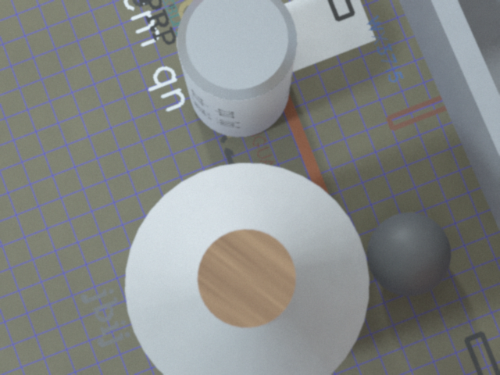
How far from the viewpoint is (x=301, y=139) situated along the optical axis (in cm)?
73.8

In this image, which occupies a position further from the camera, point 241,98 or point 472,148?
point 472,148

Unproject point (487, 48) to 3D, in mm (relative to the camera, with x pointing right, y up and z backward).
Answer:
(127, 74, -740)

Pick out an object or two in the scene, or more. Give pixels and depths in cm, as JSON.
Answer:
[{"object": "bottle", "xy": [247, 276], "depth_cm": 42.1}, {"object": "ball", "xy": [408, 254], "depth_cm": 69.0}]

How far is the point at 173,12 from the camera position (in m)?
0.745

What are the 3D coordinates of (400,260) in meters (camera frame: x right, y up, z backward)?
(0.075, -0.036, -0.691)

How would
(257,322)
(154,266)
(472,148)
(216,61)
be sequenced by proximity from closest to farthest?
(257,322) < (154,266) < (216,61) < (472,148)

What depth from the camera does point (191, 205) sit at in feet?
1.580

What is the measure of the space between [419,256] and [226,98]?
0.474 ft

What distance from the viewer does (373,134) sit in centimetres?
73.9

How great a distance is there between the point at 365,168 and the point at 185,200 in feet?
0.864

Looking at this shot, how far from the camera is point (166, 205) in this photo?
49.5 cm

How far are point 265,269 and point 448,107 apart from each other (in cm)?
33.4

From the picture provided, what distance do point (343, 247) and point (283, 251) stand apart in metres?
0.068

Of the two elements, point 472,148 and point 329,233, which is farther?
point 472,148

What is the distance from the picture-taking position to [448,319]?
0.730 metres

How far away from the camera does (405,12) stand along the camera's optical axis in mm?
743

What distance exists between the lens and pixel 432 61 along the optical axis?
72.5 centimetres
